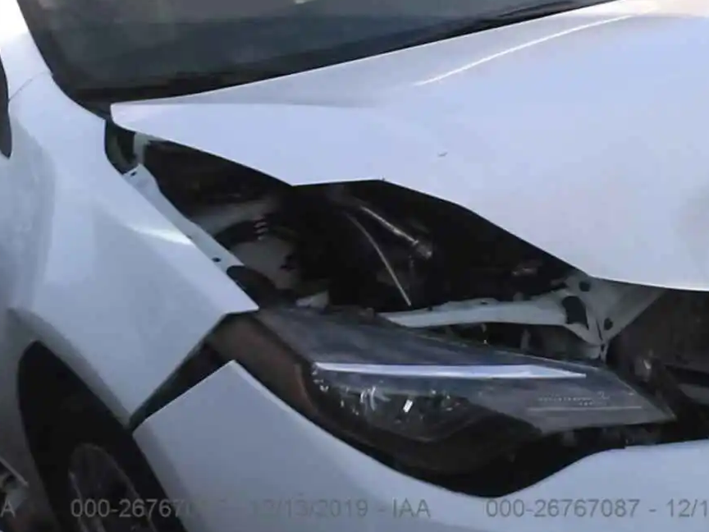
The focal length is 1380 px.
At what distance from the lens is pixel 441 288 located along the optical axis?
219cm

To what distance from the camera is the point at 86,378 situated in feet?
7.48

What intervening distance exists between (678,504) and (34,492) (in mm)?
1429

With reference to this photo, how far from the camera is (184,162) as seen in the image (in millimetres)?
2403

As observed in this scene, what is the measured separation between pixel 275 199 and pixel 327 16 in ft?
2.17

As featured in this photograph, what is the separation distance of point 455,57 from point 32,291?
2.87 ft

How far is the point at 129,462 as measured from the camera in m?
2.24

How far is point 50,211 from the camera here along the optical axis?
2434 mm

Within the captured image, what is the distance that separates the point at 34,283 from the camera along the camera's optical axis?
243cm

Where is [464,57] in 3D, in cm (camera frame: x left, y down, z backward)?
(-21, -39, -256)

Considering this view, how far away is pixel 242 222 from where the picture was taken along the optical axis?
2.35m

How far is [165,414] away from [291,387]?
27 centimetres

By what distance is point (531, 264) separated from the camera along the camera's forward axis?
216 cm

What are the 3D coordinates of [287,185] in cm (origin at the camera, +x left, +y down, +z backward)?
(11, -14, -236)

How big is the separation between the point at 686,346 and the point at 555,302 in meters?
0.22

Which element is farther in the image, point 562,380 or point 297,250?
point 297,250

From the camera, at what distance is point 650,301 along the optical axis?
2.09 metres

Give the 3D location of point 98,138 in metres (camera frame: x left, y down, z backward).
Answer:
(0.44, -0.22, -2.42)

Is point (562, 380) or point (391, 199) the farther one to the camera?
point (391, 199)

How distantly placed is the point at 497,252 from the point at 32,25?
1137 mm
